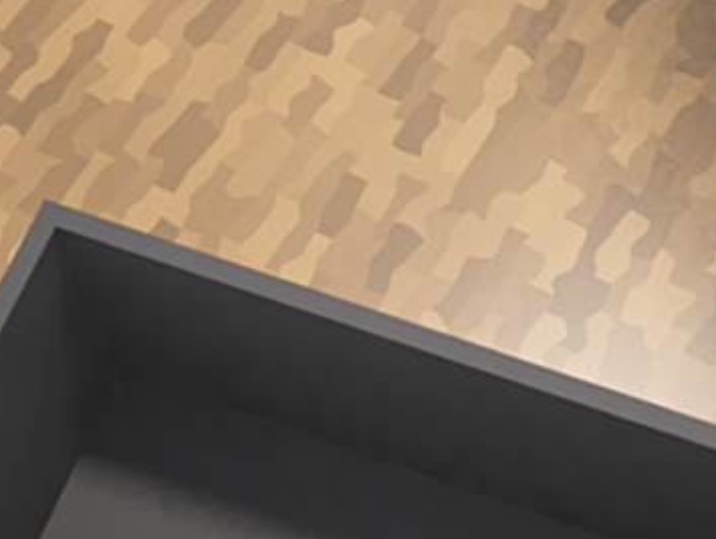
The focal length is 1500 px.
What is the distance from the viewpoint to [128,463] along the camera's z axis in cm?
54.1

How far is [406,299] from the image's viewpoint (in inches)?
22.35

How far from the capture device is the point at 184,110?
1.987 feet

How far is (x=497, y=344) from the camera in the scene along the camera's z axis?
0.559 metres

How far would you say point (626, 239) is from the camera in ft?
1.889

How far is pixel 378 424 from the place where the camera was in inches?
19.88

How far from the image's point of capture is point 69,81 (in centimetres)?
61.2

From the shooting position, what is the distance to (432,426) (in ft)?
1.596
